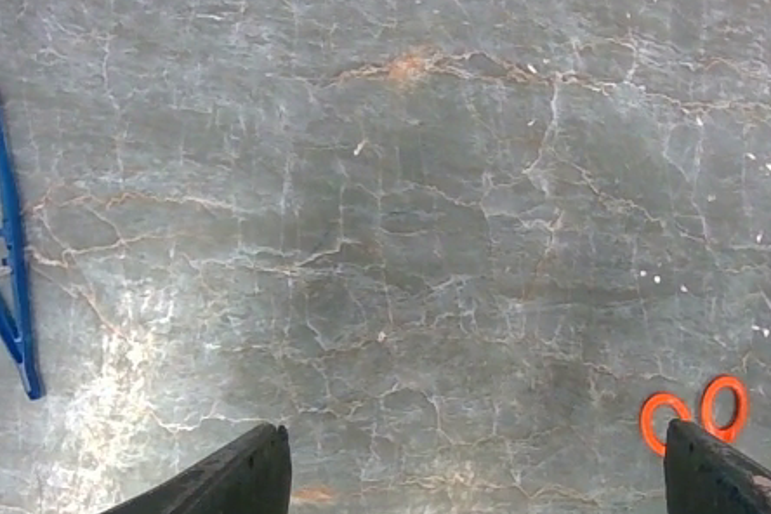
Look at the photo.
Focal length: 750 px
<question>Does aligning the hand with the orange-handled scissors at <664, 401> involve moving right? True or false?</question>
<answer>True.</answer>
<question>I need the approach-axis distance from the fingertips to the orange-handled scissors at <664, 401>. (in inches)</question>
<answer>Around 4.3in forward.</answer>
